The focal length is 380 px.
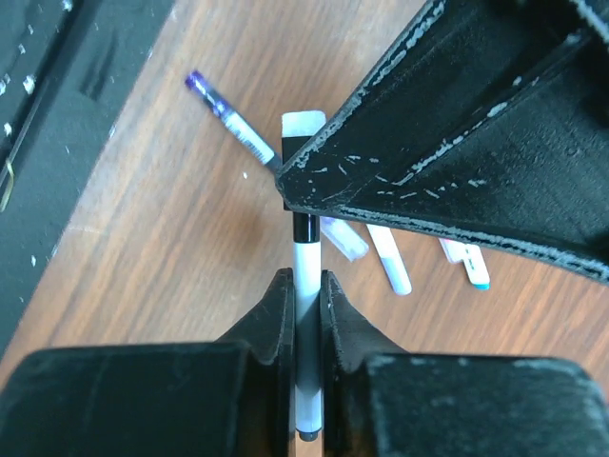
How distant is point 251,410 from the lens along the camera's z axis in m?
0.045

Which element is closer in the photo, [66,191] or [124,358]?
[124,358]

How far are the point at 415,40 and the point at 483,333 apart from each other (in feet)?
0.889

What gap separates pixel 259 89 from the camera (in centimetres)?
20.6

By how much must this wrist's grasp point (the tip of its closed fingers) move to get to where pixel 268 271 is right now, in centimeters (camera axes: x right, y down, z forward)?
(-2.5, 0.5, 8.0)

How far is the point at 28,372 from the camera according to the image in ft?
0.109

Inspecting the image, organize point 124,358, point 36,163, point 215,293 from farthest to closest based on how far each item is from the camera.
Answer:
point 215,293
point 36,163
point 124,358

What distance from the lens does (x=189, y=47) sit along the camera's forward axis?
0.192m

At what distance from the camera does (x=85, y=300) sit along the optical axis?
0.201 metres

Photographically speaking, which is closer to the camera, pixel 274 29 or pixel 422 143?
pixel 422 143

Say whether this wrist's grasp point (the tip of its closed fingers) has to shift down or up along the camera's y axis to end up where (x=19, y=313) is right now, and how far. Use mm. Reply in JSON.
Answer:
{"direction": "down", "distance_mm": 24}

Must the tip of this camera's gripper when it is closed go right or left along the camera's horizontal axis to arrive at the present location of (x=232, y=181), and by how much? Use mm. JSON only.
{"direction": "left", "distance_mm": 44}

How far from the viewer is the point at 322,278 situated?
0.131 m

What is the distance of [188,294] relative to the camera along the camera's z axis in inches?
8.56

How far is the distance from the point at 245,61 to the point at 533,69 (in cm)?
16.6

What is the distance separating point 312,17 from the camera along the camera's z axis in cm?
20.7

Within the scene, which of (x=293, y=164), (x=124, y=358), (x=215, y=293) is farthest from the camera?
(x=215, y=293)

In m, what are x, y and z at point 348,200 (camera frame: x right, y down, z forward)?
(0.010, -0.009, 0.099)

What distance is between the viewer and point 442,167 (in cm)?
8.4

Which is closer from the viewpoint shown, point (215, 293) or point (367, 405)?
point (367, 405)

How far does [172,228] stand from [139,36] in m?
0.099

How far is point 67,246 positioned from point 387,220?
6.97 inches

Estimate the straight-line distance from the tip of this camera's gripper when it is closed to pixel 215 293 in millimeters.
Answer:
93

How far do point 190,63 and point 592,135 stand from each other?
0.184 metres

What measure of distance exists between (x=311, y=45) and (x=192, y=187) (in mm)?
104

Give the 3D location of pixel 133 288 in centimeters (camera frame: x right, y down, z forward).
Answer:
(-9.9, 3.0, 20.8)

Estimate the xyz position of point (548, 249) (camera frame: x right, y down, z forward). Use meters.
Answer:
(0.048, 0.003, 0.075)
